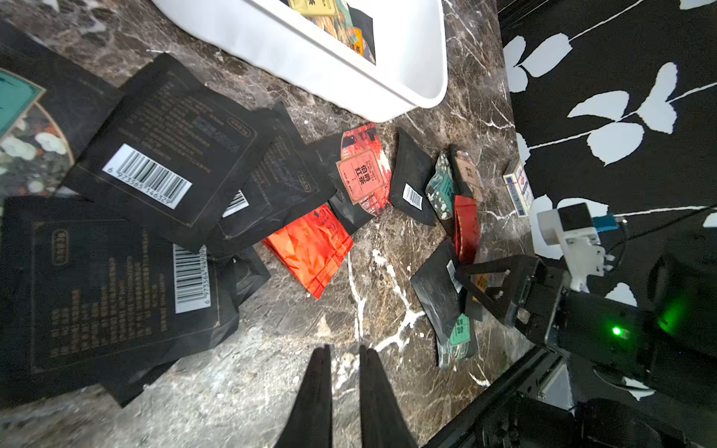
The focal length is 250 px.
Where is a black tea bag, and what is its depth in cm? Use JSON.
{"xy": [170, 157], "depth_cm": 13.5}
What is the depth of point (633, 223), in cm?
47.6
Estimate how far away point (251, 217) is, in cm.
15.2
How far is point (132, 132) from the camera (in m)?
0.130
